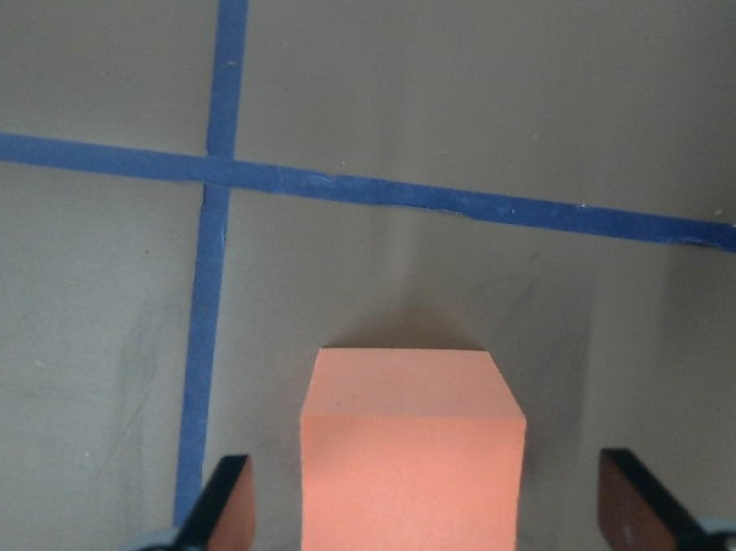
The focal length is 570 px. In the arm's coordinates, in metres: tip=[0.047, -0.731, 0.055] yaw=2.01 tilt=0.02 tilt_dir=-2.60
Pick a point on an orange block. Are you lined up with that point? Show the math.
Orange block: pixel (414, 432)
Going straight down, the gripper lands at: (422, 464)
Gap right in the picture ≈ -0.002 m
Gap up in the picture ≈ 0.012 m
Picture right, in the arm's axes = (cos(yaw), sin(yaw)) = (cos(2.01), sin(2.01)) = (-0.425, 0.905)
Picture up, in the arm's axes = (-sin(yaw), cos(yaw)) = (-0.905, -0.425)
Move = gap right · picture right + gap up · picture up = -0.002 · (-0.425, 0.905) + 0.012 · (-0.905, -0.425) = (-0.010, -0.007) m
New position = tip + move = (0.047, -0.731) + (-0.010, -0.007) = (0.037, -0.738) m
Distance to move = √((-0.010)² + (-0.007)²) = 0.012 m
Lined up (within 0.02 m)? 0.012 < 0.02, so yes
